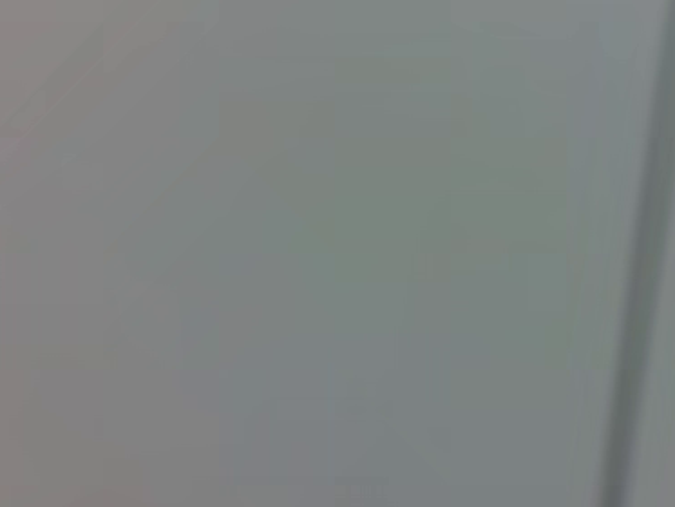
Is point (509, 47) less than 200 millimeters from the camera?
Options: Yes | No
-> No
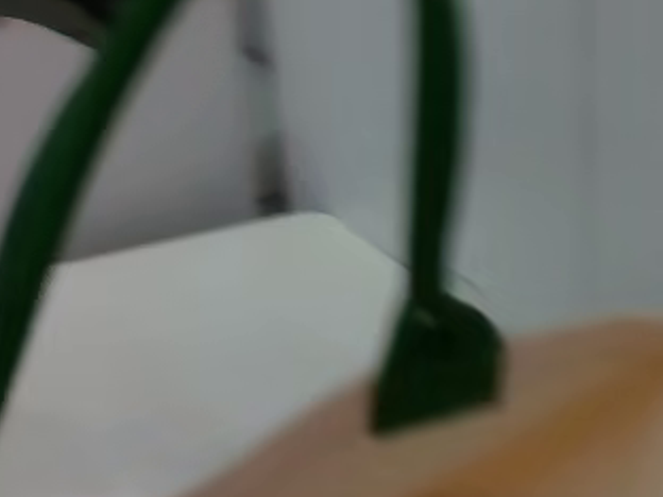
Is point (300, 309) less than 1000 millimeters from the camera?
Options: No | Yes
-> Yes
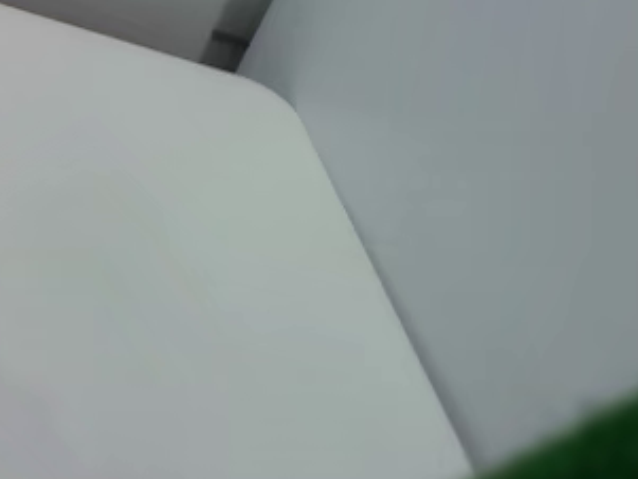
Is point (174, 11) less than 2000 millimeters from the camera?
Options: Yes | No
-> Yes
